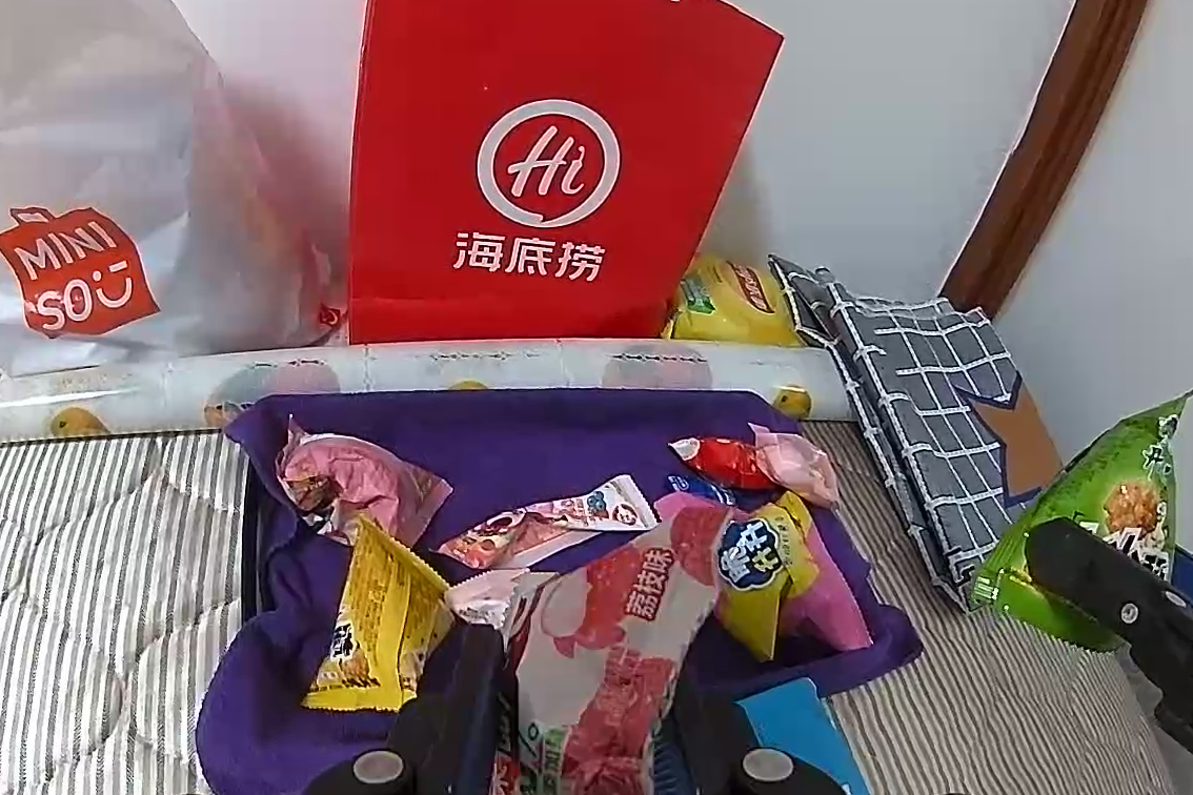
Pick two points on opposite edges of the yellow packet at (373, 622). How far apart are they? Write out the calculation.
Actual size ≈ 4.5 cm
Endpoints: (338, 612), (439, 642)
Size in pixels = √((439 - 338)² + (642 - 612)²) = 105 px
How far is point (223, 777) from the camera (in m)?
0.219
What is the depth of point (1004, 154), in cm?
54.5
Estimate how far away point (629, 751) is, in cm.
8.9
